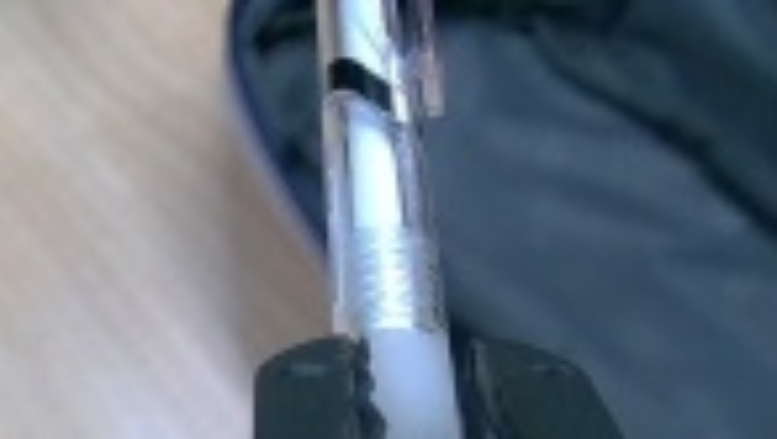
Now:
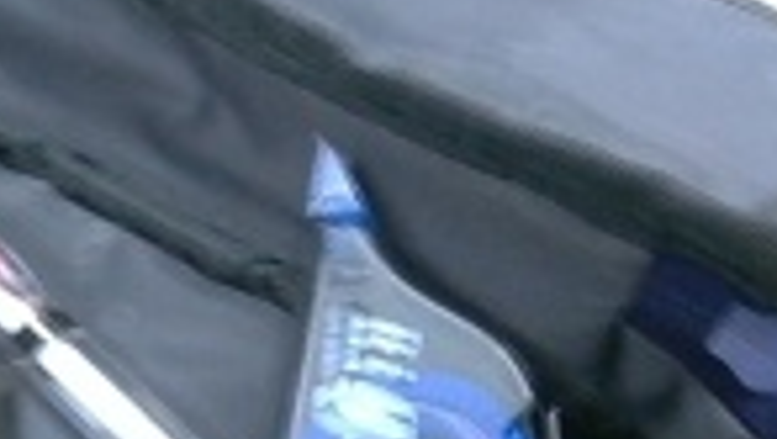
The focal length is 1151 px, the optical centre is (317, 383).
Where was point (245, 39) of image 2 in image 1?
out of view
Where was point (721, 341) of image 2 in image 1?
out of view
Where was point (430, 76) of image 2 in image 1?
out of view
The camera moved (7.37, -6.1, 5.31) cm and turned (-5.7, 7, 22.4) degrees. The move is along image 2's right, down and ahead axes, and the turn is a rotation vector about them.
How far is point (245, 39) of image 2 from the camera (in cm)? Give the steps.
In image 1: out of view, so can't triangulate
Depth ≈ 17.4 cm
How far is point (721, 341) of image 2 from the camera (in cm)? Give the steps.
In image 1: out of view, so can't triangulate
Depth ≈ 14.9 cm
